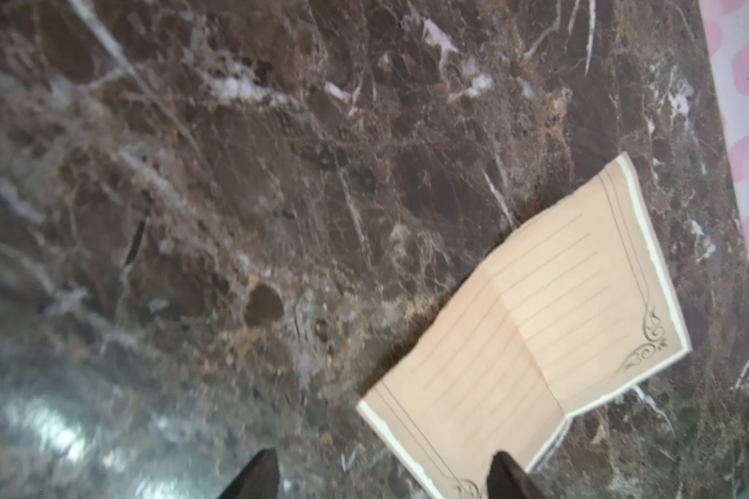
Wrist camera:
### check: width of the paper < 35cm?
Yes

### what depth is the paper at
Round it. Tell me briefly.
Maybe 19cm.

